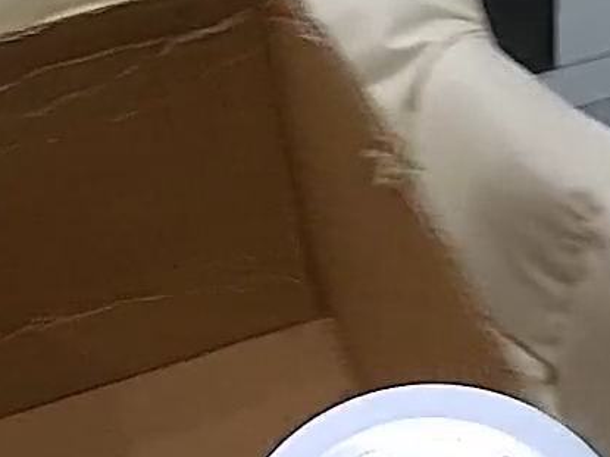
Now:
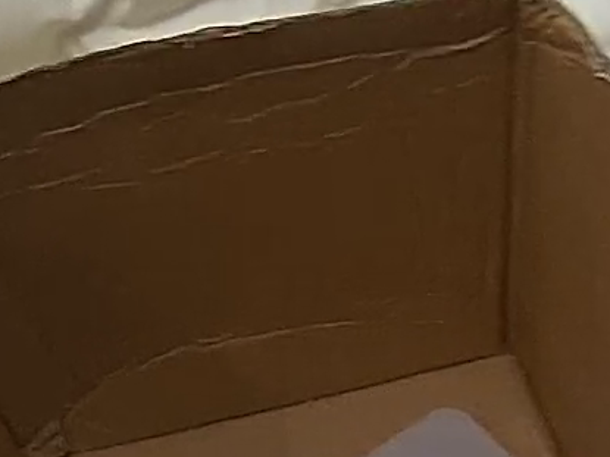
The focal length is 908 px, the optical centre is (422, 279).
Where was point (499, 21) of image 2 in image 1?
[243, 2]
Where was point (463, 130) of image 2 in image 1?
[236, 106]
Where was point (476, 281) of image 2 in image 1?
[281, 249]
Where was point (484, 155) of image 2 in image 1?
[261, 128]
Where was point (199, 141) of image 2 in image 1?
[4, 136]
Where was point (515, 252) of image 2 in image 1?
[308, 218]
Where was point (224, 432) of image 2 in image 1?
[69, 406]
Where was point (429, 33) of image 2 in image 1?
[188, 21]
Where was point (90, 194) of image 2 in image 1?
out of view
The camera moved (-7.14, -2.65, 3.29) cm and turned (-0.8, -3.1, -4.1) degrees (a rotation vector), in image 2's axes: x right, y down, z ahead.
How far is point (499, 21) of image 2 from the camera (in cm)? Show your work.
Match in image 1: (243, 2)
Lens distortion: too large to triangulate
Depth: about 32.5 cm
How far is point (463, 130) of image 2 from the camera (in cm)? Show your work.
Match in image 1: (236, 106)
Lens distortion: small
Corrected for the turn = (236, 106) rotated by (0.8, 3.1, 4.1) degrees = (299, 83)
Parallax in x = 299 - 463 = -164 px
Pixels from centre = 299 - 422 = -123 px
Depth = (focal length * move right - pixels from centre * move ahead) / parallax = (908 * (-7.14) - (-123) * 3.29) / (-164) = (-6483.12 - (-404.67)) / (-164) = -6078.45 / (-164) = 37.1 cm
